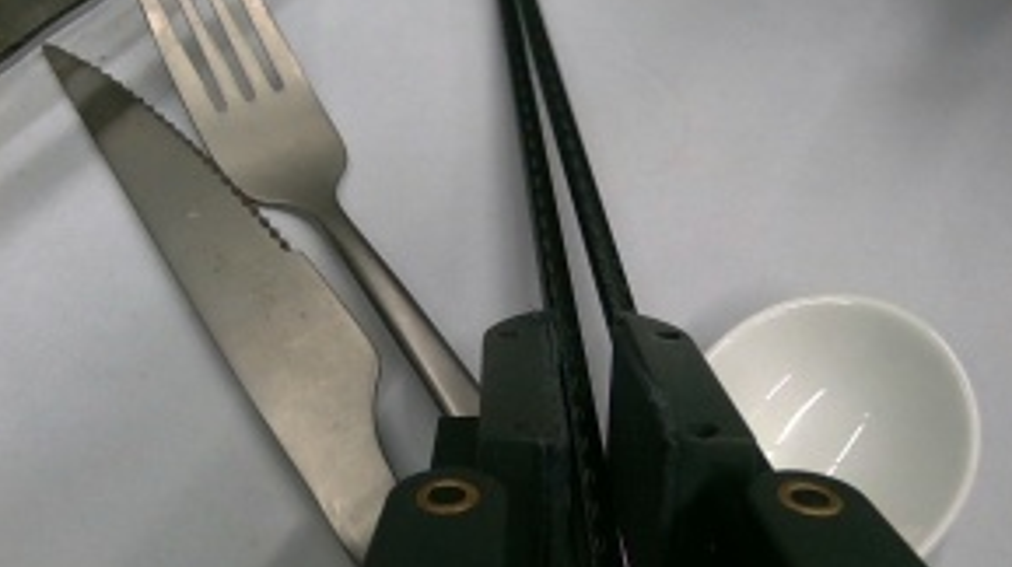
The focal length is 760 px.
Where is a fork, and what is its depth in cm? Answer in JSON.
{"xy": [264, 127], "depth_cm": 14.6}
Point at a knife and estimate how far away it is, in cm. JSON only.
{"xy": [295, 348], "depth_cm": 12.4}
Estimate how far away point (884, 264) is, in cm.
15.5
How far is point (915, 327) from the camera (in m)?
0.120
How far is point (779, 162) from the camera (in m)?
0.165
